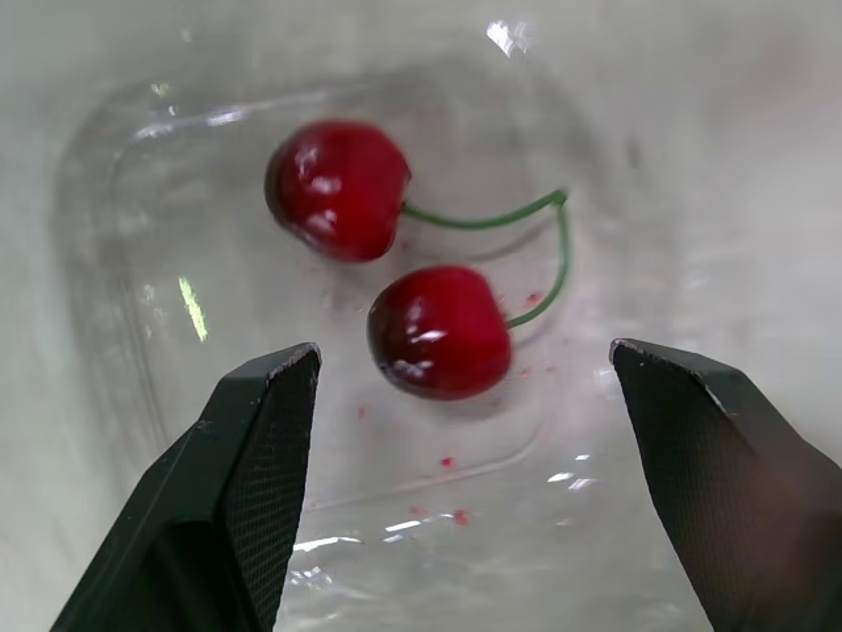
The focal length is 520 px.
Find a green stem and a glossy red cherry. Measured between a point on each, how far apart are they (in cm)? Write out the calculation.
Green stem: at (557, 198), depth ~ 12.3 cm
Glossy red cherry: at (337, 178), depth ~ 10.3 cm
Gap in the image plane ~ 4.9 cm
Depth gap = 12.3 - 10.3 = 2.0 cm
Total distance = sqrt(gap in the image plane**2 + depth gap**2) = sqrt(4.9**2 + 2.0**2) = 5.3 cm
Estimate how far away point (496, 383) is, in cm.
12.2
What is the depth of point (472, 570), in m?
0.126
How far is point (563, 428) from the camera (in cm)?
12.6
